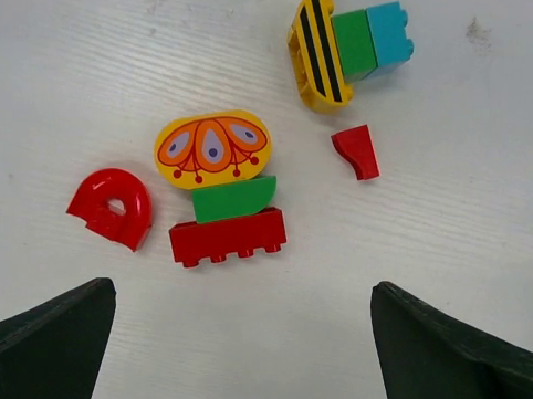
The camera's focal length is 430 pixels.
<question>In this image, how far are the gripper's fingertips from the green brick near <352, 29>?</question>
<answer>16.4 cm</answer>
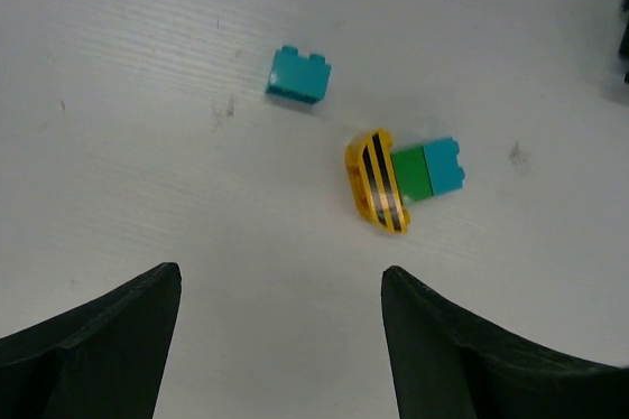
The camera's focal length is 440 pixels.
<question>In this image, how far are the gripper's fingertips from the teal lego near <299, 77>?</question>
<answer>13.0 cm</answer>
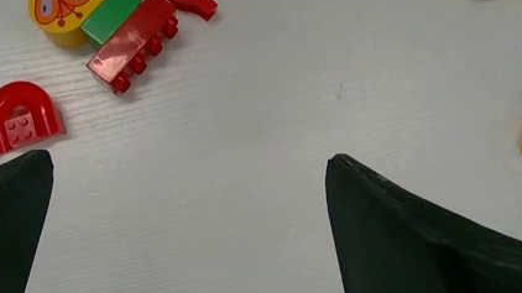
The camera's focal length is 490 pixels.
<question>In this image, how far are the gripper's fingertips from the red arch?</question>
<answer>18.8 cm</answer>
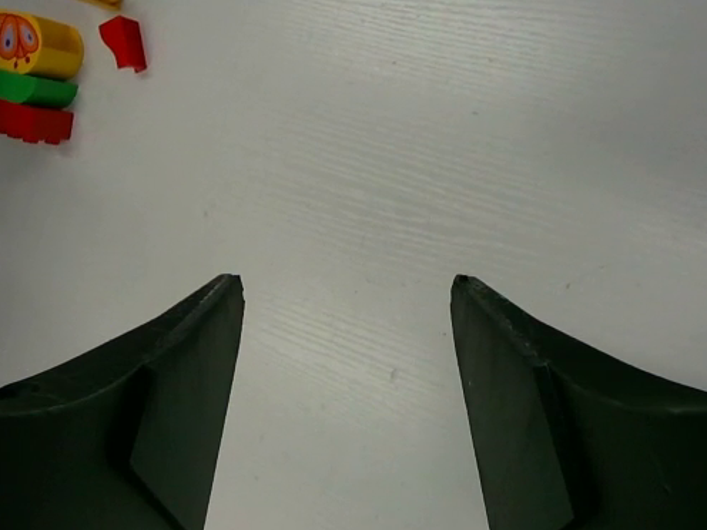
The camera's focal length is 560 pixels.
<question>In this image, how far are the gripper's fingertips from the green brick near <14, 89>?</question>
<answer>31.3 cm</answer>
